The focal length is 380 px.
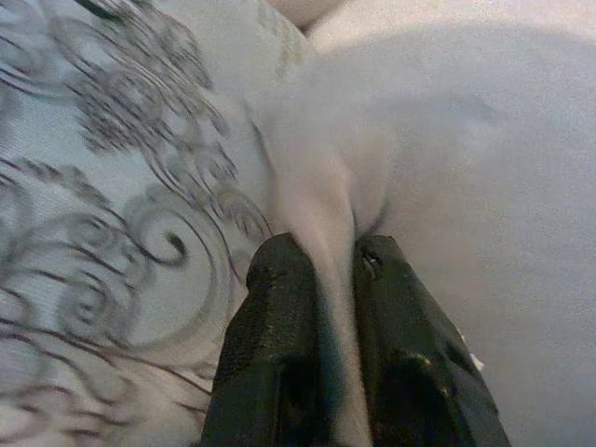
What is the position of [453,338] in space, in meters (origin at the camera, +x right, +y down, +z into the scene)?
(0.026, 0.019, 0.064)

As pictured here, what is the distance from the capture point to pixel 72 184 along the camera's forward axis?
4.64 inches

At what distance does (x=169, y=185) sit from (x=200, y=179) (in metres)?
0.018

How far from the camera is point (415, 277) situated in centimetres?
7.5

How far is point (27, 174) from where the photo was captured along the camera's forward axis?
0.110 m

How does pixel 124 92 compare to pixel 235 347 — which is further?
pixel 124 92

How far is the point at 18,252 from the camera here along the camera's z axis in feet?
0.325

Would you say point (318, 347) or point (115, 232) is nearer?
point (318, 347)

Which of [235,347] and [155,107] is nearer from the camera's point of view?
[235,347]

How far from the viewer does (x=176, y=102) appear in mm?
175

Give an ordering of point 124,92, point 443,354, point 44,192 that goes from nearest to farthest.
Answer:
point 443,354
point 44,192
point 124,92

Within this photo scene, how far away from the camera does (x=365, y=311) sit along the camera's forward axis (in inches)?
2.63

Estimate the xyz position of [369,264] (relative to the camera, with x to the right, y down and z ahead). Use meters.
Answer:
(0.014, 0.008, 0.075)

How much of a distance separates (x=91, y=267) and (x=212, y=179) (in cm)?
6.7

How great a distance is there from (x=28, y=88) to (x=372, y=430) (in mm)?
140

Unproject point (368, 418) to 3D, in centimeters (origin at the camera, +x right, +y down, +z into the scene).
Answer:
(1.1, 3.1, 6.2)

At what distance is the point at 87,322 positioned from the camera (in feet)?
0.337

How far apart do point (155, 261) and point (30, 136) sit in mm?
53

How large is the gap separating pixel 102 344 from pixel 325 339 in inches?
2.71

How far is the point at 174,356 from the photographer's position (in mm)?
115

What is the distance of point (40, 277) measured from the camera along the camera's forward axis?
0.328ft

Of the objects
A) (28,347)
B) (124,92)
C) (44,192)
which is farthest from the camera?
(124,92)
